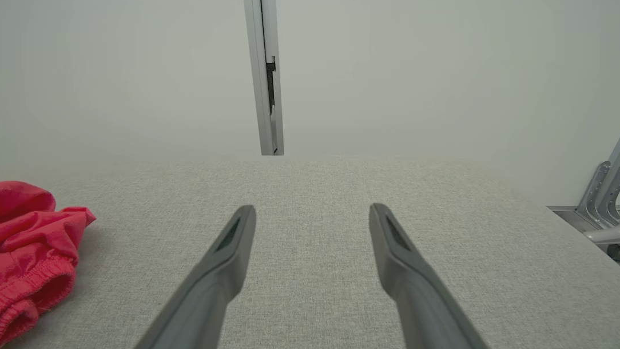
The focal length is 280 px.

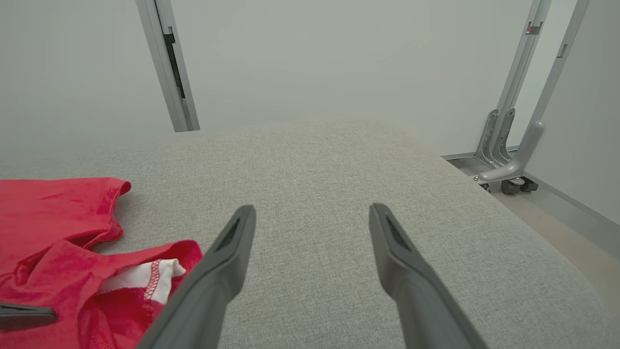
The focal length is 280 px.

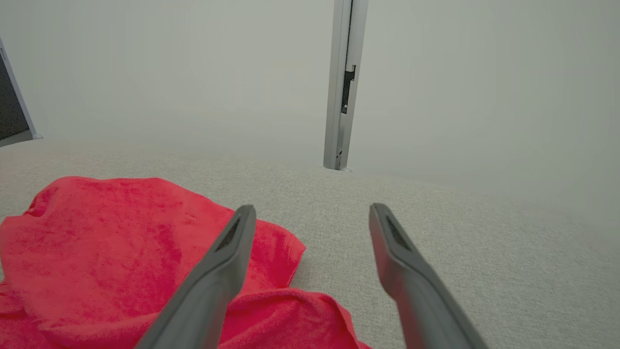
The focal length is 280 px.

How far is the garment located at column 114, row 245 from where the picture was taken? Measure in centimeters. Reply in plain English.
Somewhere near 21.0 centimetres.
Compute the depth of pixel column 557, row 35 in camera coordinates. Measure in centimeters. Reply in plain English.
45.7 centimetres or so.
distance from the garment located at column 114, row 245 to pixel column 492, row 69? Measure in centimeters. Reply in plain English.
It comes to 60.4 centimetres.
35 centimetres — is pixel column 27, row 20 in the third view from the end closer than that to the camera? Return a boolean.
False
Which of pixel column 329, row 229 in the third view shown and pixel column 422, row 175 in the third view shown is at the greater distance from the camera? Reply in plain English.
Pixel column 422, row 175 in the third view shown sits farther back.
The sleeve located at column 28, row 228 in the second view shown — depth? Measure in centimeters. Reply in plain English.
22.7 centimetres.
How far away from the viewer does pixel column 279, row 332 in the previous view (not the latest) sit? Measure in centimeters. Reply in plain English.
Close to 19.3 centimetres.
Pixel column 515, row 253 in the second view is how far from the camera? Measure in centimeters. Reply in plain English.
25.4 centimetres or so.
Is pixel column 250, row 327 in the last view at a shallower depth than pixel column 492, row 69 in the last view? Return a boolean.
True
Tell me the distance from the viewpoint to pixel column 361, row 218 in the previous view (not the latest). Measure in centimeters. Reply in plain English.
28.0 centimetres or so.
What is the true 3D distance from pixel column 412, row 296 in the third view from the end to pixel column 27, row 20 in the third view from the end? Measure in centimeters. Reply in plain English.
Around 80.3 centimetres, point to point.
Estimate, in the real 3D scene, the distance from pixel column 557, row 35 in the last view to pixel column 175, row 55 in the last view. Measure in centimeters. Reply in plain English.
Approximately 71.5 centimetres.
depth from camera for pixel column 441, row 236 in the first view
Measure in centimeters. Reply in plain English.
Maybe 29.4 centimetres.
